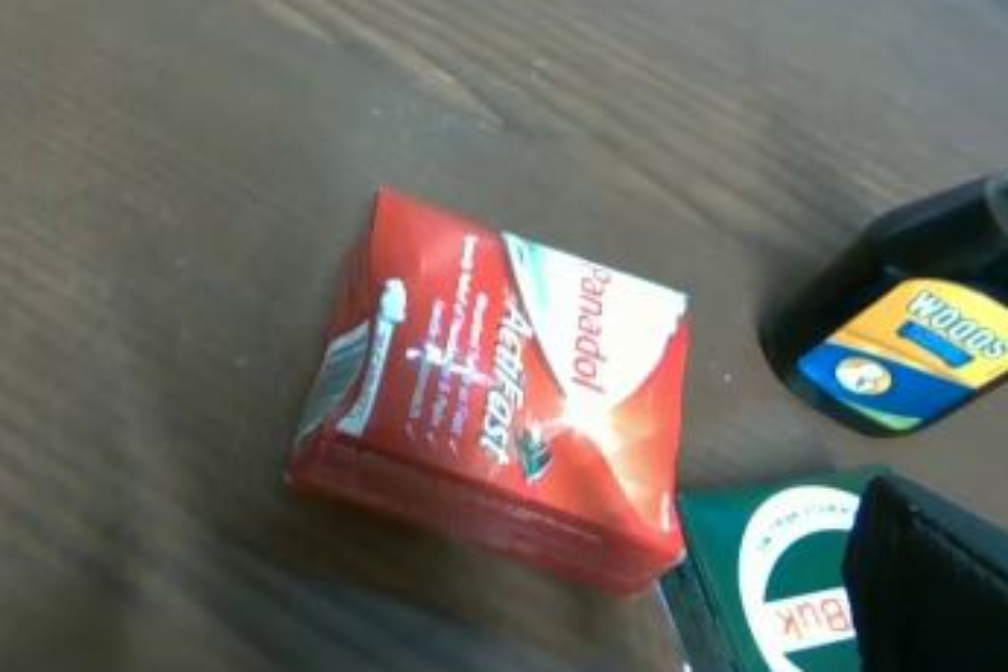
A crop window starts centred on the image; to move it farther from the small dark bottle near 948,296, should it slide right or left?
left
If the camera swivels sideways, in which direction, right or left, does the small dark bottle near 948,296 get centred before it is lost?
right
